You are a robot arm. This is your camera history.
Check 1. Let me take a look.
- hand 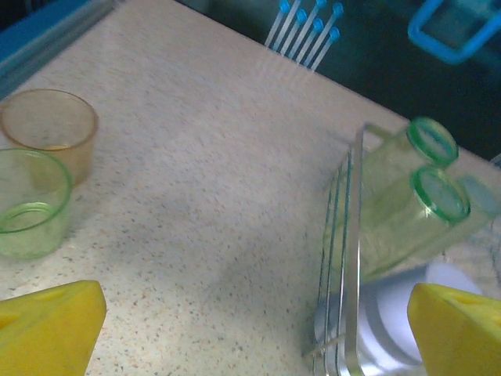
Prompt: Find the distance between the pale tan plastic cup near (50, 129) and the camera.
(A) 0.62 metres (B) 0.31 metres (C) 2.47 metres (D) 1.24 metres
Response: B

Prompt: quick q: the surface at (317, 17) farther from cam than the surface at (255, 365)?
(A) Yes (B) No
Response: A

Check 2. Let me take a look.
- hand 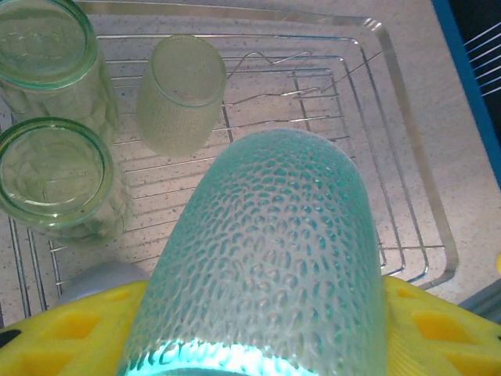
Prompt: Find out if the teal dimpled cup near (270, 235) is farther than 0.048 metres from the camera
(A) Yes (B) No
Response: A

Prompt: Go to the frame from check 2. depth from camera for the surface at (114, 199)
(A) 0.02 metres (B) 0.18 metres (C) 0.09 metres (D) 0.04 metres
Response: B

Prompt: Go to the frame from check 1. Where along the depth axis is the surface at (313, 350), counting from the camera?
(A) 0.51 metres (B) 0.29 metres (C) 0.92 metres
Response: B

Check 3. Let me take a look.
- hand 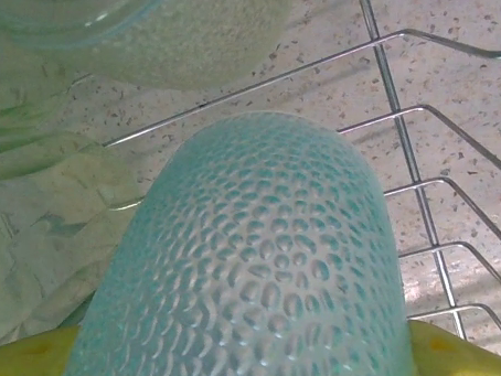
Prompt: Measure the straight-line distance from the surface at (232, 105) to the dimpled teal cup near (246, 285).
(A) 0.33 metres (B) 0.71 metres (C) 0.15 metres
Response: C

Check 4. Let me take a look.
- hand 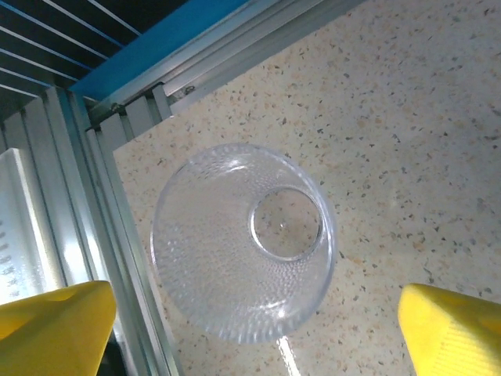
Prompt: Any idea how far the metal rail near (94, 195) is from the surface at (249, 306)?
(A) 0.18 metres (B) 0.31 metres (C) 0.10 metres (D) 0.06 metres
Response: A

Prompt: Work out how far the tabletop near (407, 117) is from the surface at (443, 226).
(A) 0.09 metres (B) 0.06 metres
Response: B

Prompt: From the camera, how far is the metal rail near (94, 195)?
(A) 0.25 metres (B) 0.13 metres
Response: A

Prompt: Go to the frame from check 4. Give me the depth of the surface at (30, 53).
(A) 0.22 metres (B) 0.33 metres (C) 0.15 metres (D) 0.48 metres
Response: A

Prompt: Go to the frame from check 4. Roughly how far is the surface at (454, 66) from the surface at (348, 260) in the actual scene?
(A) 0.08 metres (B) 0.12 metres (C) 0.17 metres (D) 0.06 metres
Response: B

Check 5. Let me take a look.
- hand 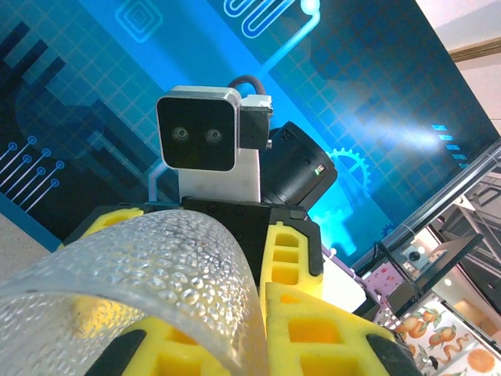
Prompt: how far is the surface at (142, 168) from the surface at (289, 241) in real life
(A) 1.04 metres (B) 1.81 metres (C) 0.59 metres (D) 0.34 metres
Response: C

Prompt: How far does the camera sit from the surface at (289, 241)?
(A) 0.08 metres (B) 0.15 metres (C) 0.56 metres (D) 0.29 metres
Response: B

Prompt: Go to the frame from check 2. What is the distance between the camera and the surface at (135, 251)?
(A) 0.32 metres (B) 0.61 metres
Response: A

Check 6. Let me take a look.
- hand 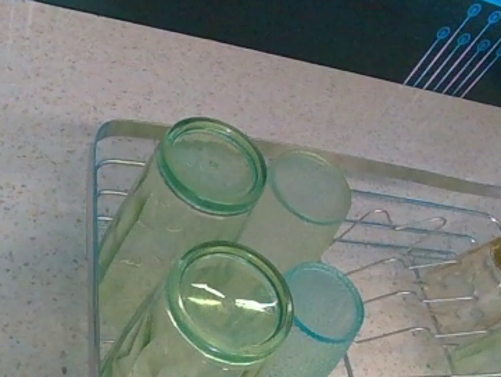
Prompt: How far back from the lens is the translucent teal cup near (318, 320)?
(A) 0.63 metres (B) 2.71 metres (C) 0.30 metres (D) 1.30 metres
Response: C

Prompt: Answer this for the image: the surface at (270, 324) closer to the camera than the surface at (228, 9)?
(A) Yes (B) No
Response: A

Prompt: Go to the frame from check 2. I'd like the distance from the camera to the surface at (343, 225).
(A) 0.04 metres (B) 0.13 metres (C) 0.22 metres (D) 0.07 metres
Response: D

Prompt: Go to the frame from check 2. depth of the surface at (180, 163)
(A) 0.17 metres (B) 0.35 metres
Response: B

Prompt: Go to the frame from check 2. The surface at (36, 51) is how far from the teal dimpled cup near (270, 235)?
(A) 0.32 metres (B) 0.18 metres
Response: B

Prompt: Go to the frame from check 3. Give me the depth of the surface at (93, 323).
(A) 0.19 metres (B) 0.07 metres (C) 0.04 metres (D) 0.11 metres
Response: B

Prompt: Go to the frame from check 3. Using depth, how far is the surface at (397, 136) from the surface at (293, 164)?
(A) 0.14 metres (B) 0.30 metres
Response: A

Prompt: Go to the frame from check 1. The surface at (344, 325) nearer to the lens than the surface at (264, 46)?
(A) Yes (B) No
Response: A

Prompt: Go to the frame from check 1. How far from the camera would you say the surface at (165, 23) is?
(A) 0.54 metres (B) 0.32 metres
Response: A

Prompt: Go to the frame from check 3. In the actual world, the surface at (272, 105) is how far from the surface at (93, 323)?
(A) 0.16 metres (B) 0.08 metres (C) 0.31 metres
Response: A

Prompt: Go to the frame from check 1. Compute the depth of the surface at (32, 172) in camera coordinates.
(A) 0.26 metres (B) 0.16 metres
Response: A

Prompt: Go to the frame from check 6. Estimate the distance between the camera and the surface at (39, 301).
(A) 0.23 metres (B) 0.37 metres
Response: B

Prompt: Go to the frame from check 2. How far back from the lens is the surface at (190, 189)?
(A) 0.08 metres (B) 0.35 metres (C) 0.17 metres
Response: B

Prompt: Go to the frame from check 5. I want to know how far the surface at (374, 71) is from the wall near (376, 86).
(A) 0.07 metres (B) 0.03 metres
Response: B

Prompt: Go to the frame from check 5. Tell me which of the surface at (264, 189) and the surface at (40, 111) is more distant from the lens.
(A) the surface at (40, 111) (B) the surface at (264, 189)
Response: A

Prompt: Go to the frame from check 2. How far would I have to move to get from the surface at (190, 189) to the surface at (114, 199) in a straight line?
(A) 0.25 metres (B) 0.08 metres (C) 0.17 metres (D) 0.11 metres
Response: C

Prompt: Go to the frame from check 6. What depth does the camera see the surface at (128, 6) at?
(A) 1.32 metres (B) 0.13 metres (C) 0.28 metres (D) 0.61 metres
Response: D

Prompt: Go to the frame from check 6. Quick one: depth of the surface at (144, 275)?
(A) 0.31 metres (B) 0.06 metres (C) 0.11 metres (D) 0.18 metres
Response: A

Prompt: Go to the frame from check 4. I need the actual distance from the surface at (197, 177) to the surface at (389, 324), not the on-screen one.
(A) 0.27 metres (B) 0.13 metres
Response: B

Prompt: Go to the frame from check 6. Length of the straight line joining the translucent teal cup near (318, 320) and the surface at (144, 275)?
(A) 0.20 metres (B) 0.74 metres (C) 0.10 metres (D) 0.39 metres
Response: C

